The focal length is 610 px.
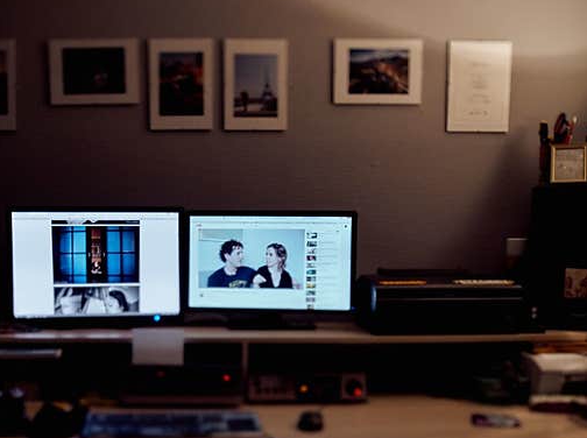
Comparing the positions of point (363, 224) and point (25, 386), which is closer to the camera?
point (25, 386)

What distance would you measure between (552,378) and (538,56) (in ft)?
4.07

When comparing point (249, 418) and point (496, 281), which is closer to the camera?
point (249, 418)

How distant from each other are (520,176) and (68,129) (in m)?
1.74

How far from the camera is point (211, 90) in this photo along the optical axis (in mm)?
2332

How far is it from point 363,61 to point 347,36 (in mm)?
110

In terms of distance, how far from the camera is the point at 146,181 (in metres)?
2.30

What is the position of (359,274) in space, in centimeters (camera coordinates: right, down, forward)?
(25, 22, 243)

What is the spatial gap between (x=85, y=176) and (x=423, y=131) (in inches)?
51.0

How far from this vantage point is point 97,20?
2287 millimetres

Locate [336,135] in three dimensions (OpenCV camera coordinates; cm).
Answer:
(15, -31, 241)

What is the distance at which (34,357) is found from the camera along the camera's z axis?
182 centimetres

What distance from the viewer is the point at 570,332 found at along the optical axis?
7.06 ft

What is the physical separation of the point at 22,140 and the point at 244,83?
86cm

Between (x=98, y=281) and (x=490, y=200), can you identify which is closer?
(x=98, y=281)

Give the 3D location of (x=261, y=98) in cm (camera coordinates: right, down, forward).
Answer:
(-13, -45, 236)

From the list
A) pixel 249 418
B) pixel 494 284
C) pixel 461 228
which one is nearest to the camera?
pixel 249 418

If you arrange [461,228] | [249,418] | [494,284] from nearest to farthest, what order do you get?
[249,418] → [494,284] → [461,228]

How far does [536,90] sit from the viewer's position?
8.37ft

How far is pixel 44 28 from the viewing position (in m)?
2.26

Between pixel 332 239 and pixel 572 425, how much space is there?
34.8 inches

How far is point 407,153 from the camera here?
2.45 m

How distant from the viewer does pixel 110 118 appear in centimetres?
229
